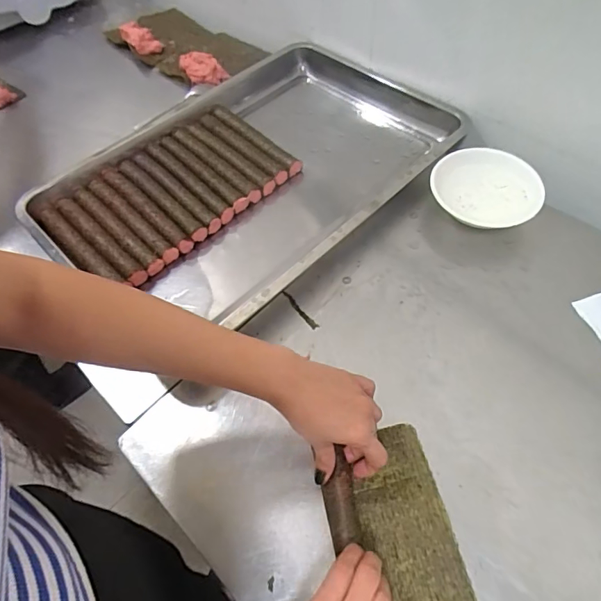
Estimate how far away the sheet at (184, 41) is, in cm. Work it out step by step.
Opposite edges: (105, 31), (268, 55)
Real span ≈ 34.3 cm
Span in the image = √((268 − 105)² + (55 − 31)²) = 165 px
Focal length ≈ 450 px
Depth = focal length × real span / span in the image = 450 × 34.3 / 165 = 93.5 cm
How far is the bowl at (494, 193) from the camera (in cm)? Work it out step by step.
Opposite edges: (430, 188), (544, 188)
Real span ≈ 15.9 cm
Span in the image = 544 − 430 = 114 px
Depth = focal length × real span / span in the image = 450 × 15.9 / 114 = 62.8 cm
